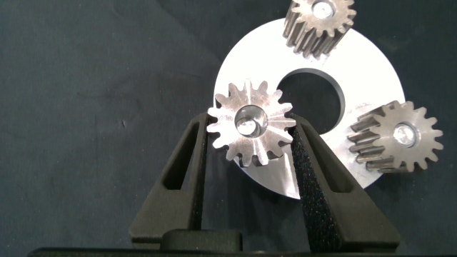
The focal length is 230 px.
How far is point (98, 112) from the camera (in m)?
0.171
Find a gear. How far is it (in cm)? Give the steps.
Pixel: (318, 23)
Endpoints: (284, 28), (348, 28)
Apparent size = 348 - 284 = 64 px
Physical size ≈ 4.4 cm
Depth = focal length · physical size / apparent size = 230 · 4.4 / 64 = 15.8 cm
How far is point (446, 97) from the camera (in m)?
0.178
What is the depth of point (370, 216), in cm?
6.8
